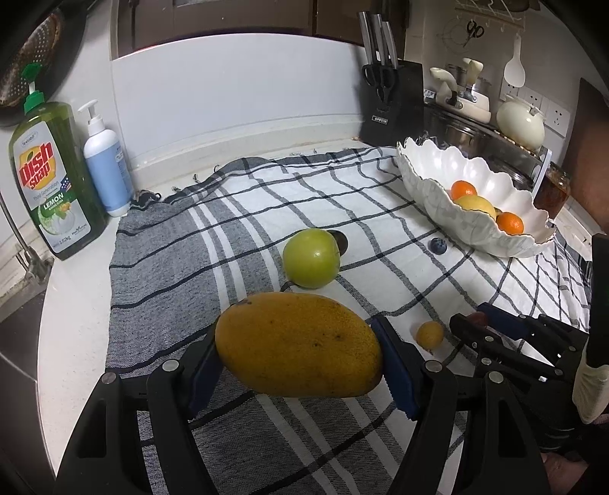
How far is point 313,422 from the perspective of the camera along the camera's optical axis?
0.404 ft

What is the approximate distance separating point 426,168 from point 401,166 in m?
0.126

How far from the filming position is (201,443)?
105 millimetres

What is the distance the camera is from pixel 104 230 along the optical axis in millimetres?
258

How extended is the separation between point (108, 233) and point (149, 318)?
19.2 centimetres

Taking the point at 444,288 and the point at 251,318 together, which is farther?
the point at 444,288

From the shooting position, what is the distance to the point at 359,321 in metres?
0.099

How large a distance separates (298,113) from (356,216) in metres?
0.298

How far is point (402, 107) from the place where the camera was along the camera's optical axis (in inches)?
15.49

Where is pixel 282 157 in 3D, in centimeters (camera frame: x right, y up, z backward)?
(-3.5, 18.4, -39.6)

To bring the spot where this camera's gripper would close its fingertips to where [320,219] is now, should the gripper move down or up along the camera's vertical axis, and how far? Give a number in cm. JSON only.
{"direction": "up", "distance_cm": 8.1}

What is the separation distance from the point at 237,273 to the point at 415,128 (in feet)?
1.753

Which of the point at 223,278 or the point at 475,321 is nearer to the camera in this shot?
the point at 475,321

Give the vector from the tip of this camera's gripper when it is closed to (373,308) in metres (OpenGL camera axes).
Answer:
(0.060, -0.007, -0.056)

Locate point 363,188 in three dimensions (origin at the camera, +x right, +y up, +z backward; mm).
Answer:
(91, 104, -329)

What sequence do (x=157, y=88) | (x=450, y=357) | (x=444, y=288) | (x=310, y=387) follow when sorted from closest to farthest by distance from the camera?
(x=310, y=387) → (x=450, y=357) → (x=444, y=288) → (x=157, y=88)

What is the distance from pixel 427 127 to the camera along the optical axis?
0.525 m

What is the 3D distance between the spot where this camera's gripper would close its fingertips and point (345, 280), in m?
0.089

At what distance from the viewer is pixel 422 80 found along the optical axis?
0.368 metres

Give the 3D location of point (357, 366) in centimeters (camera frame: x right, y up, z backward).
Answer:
(2.1, -4.2, -8.3)

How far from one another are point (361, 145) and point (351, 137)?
0.168 feet

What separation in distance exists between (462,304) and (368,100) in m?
0.487

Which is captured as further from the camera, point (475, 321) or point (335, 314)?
point (475, 321)

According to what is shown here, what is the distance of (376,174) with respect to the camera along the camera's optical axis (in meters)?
0.367

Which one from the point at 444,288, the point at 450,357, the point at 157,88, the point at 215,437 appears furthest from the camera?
the point at 157,88

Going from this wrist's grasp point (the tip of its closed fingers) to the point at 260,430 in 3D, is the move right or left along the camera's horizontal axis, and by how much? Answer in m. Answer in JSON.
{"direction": "left", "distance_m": 0.026}

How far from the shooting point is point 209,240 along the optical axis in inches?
9.50
